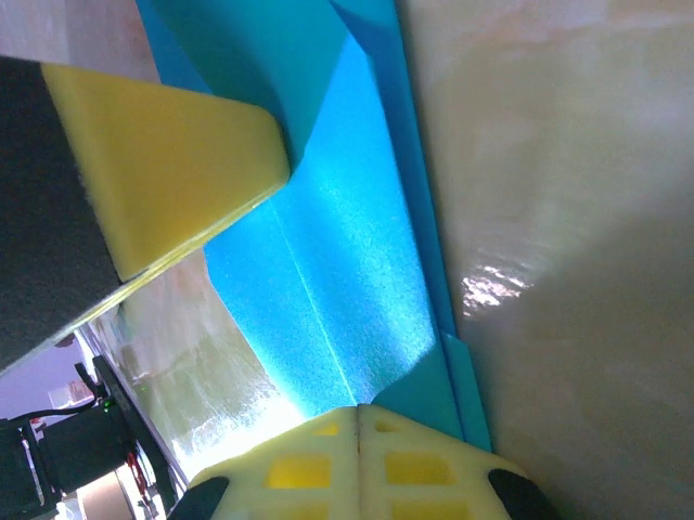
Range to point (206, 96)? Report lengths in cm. 7.6 cm.
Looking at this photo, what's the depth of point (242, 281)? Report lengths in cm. 12.3 cm.
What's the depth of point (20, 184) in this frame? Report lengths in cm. 6.2 cm.
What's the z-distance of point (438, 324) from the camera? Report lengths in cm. 7.0 cm.
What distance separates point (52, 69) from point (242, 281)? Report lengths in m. 0.071 m.
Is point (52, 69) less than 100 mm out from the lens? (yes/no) Yes.
